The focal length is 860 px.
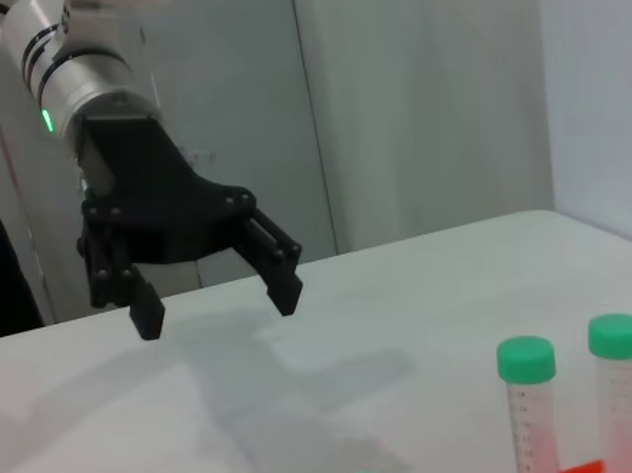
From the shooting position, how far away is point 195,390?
2.250 ft

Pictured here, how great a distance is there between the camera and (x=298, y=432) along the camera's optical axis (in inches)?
23.78

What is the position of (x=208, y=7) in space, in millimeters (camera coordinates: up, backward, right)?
(536, -2031, -252)

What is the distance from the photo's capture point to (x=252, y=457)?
1.905 feet

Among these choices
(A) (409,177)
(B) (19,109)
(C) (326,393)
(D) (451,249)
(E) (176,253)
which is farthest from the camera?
(B) (19,109)

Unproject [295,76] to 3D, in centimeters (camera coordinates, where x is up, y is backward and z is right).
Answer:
(38.9, -210.0, -5.0)

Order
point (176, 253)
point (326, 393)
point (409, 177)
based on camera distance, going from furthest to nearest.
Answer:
point (409, 177), point (326, 393), point (176, 253)

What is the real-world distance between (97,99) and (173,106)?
64.52 inches

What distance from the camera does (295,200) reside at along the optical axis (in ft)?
7.25

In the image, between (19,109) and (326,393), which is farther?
(19,109)

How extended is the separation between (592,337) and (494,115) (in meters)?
0.88

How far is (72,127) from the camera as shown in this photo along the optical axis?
1.645 ft

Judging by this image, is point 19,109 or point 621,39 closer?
point 621,39

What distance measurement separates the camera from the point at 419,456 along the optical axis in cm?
55.6

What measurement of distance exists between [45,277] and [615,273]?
172.0 cm

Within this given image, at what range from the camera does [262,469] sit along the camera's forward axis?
565mm

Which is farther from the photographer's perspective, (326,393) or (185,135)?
(185,135)

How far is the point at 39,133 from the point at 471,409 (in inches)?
68.59

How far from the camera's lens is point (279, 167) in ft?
7.14

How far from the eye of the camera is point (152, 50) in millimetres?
2059

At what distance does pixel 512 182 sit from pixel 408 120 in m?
0.36

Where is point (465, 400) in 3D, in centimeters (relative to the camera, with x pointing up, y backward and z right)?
(-11.7, -61.5, 10.6)

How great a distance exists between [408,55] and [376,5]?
14.1 cm
